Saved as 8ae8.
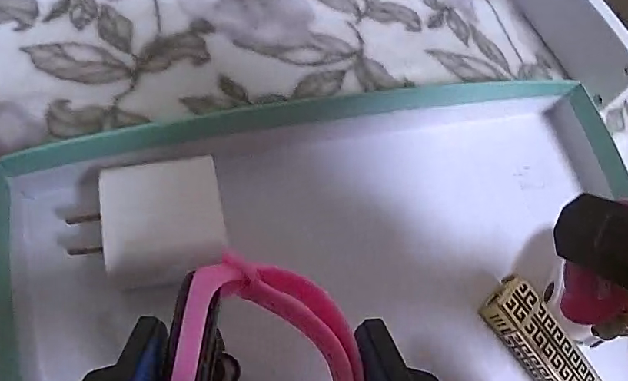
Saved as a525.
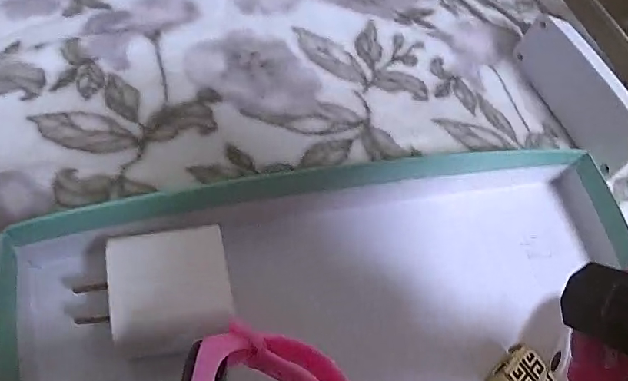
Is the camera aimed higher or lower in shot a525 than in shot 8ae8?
higher
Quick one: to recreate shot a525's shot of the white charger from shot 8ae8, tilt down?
no
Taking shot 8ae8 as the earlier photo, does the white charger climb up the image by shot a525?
no
